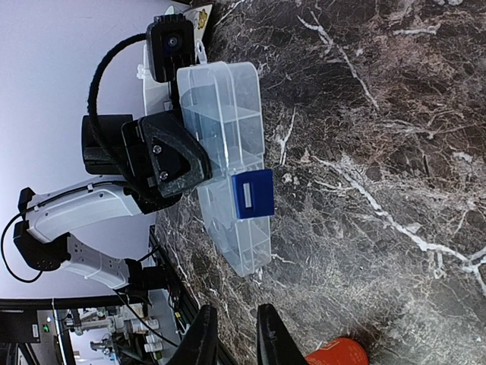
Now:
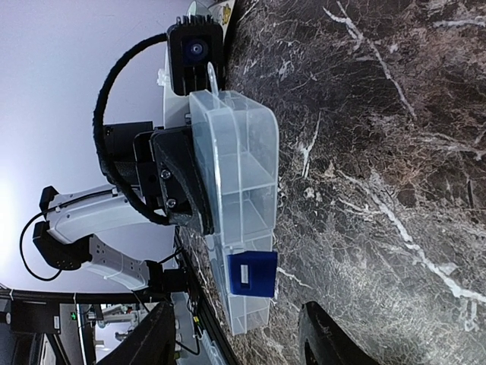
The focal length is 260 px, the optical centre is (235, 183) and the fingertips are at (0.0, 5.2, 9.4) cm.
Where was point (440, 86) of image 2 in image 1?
[398, 82]
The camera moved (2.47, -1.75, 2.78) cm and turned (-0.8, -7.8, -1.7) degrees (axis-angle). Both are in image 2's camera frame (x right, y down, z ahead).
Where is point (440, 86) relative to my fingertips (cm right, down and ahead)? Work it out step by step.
Match in image 1: (398, 82)
Lens distortion: too large to triangulate
Estimated depth ≈ 13.1 cm
Right of the camera ≈ 14.0 cm
Down from the camera ≈ -6.6 cm
From the fingertips = (right, down, depth) − fingertips = (14.0, -6.6, 13.1) − (0.0, 5.2, 9.4) = (14.0, -11.8, 3.7) cm
Between the fingers? no
